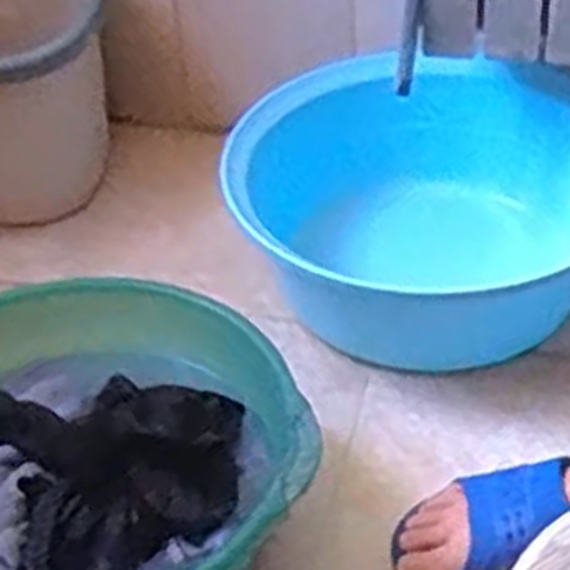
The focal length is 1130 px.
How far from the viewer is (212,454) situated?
796mm

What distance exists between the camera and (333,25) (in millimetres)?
1264

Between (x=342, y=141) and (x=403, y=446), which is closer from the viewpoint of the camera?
(x=403, y=446)

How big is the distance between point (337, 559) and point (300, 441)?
131 mm

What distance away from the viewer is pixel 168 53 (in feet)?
4.205

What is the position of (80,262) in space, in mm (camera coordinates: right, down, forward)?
(-213, -23, 1184)

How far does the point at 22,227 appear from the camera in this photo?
3.986 ft

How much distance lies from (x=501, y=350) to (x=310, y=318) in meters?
0.186

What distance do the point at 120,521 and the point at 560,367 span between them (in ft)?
1.408

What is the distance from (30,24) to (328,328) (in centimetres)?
50.6

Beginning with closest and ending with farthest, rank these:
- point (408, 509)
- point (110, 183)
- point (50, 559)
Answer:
point (50, 559), point (408, 509), point (110, 183)

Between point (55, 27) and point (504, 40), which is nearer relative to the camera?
point (504, 40)

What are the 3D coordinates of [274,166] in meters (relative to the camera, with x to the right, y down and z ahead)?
(-0.010, -0.118, 1.132)

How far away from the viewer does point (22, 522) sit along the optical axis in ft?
2.576

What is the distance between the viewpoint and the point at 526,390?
98.1 centimetres

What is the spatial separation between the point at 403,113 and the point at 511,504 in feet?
1.602

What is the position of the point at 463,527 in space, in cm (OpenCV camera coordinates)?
(13.3, 18.1, 82.9)

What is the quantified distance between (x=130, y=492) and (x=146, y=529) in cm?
2.8

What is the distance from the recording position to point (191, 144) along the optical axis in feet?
4.306

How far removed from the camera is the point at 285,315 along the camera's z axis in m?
1.088

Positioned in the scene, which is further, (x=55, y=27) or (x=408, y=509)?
(x=55, y=27)

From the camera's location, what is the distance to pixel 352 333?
41.58 inches

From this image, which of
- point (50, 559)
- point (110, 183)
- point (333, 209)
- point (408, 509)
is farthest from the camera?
point (110, 183)
